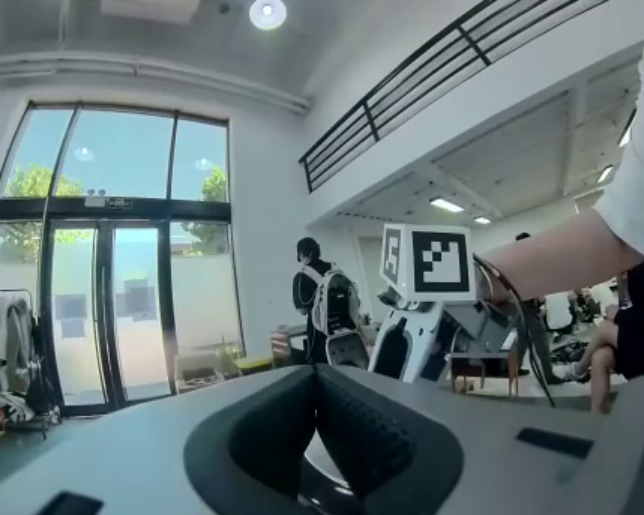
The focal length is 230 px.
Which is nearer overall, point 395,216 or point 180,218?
point 180,218

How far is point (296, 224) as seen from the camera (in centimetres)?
421.9

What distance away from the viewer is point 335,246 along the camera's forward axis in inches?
185.01

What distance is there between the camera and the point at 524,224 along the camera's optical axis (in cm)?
557.7

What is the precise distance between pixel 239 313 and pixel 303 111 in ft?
14.624

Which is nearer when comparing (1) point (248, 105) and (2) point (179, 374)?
(2) point (179, 374)

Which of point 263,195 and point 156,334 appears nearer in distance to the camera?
point 156,334

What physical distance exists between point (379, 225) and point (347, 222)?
111.3 centimetres

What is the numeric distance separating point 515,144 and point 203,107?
17.724ft

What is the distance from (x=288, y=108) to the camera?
4.436 meters

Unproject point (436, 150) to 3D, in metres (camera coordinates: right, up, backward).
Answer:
(1.328, 1.233, -2.344)

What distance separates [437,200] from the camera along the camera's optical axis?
368.6 centimetres

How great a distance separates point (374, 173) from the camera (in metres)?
2.991

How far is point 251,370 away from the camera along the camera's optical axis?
104.65 inches

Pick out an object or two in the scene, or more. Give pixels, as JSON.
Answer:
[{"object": "clothes rack", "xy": [2, 356]}]

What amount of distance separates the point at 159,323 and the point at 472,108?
4627mm

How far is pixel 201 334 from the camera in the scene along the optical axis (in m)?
3.013

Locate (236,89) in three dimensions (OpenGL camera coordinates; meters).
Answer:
(-1.612, 3.218, -3.574)
